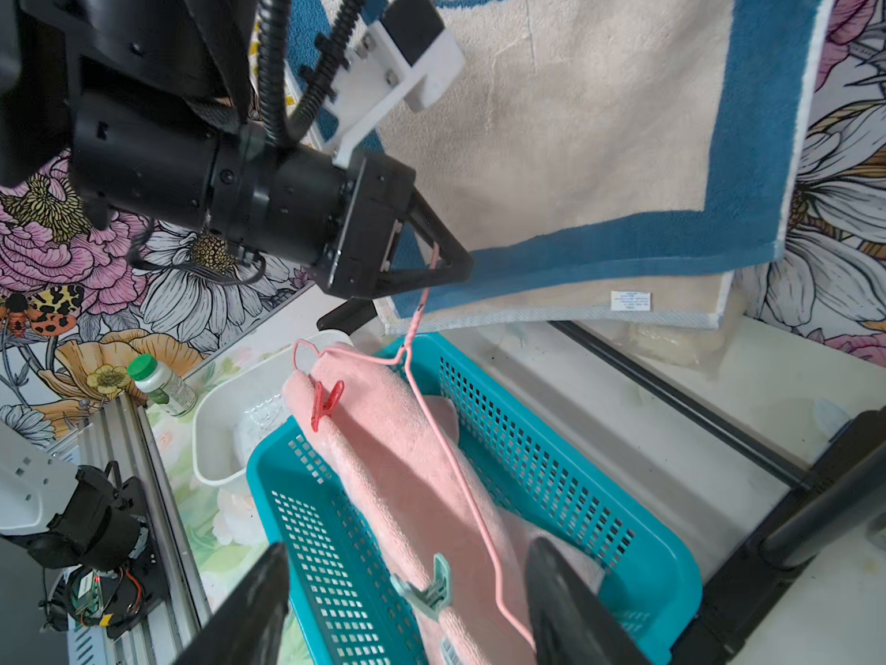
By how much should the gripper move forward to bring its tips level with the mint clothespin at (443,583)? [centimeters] about 11.0 cm
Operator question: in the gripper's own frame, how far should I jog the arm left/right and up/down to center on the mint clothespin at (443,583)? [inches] right: 0.9 in; down: 7.2 in
